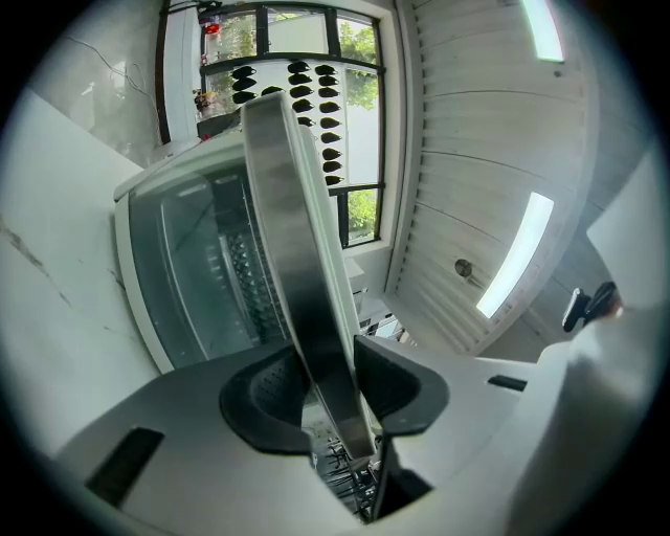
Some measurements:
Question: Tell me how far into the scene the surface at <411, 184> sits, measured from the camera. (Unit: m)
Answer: 1.97 metres

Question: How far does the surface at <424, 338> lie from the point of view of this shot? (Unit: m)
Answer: 2.44 metres

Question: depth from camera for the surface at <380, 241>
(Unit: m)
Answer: 2.75 metres

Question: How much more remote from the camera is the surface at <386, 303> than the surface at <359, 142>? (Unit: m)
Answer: 1.40 metres

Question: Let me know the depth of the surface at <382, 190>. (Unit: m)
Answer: 2.31 metres

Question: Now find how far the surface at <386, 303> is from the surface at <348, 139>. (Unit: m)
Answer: 3.04 metres

